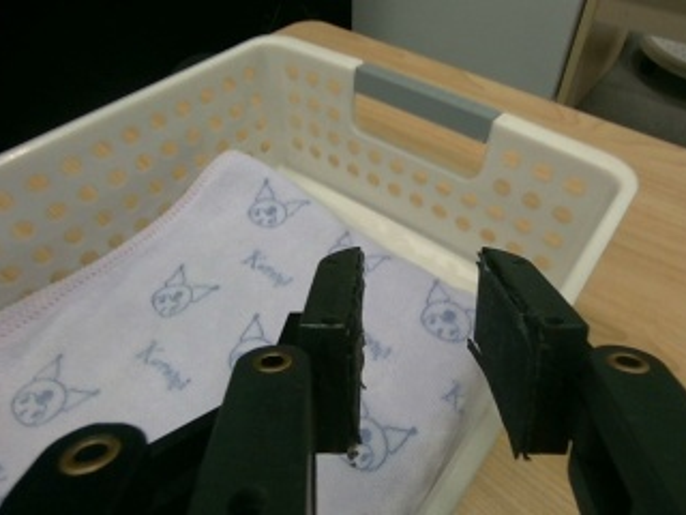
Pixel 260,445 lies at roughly 56 mm from the camera.
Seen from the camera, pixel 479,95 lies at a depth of 372 mm.
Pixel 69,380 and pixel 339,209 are 160 mm apart.
